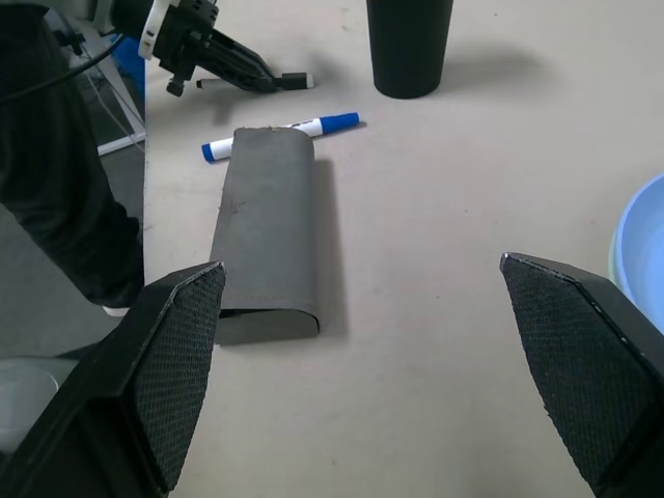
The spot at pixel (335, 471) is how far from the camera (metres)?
0.180 metres

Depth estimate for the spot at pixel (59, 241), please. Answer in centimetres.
82.2 centimetres

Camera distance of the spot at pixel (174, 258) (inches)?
10.8 inches

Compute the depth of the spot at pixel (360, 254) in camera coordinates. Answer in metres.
0.255 metres

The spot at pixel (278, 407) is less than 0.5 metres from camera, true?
yep

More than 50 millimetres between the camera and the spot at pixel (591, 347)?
yep

